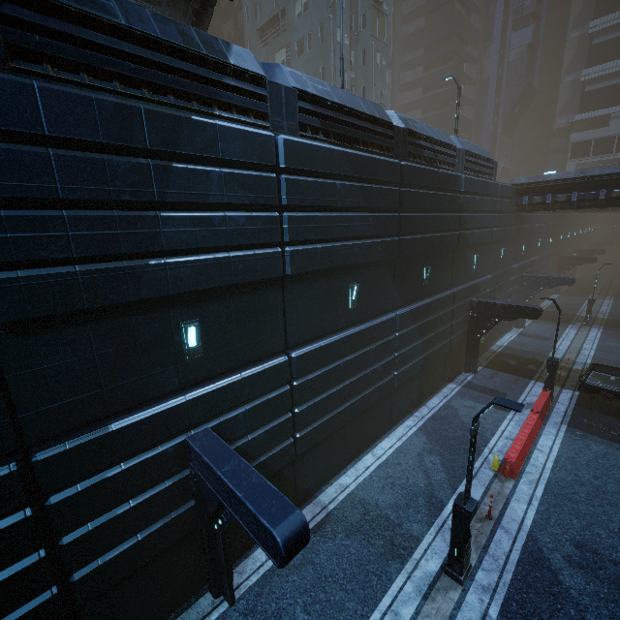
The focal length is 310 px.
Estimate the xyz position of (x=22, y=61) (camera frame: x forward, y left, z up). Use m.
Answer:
(5.01, 4.64, 4.01)

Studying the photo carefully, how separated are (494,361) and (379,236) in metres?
15.7

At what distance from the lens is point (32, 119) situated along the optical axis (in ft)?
15.5

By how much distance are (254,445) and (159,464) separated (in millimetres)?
2615

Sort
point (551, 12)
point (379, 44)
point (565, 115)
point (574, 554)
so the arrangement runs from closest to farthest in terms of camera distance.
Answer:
point (574, 554)
point (379, 44)
point (565, 115)
point (551, 12)

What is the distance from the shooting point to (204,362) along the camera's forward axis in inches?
299

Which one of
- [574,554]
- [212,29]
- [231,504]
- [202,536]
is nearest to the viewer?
[231,504]

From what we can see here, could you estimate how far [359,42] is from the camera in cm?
3041

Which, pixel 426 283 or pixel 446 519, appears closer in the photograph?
pixel 446 519

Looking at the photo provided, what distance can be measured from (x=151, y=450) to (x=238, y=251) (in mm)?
4944

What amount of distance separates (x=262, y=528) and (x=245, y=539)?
5511 millimetres

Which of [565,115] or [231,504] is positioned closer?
[231,504]

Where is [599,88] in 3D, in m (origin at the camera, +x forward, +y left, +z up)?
(45.97, -42.88, 32.82)

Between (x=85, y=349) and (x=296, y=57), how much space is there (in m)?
33.7

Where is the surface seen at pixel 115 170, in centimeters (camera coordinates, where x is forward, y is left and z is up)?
(556, 348, 251)

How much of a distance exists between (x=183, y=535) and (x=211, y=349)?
184 inches

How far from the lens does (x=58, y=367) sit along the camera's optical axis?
18.4ft

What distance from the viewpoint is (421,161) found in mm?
13703

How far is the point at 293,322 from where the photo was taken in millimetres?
9430

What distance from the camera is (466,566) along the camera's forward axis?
8508 mm

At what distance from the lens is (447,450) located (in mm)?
13477

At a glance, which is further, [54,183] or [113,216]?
[113,216]

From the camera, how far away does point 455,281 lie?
17.8 m
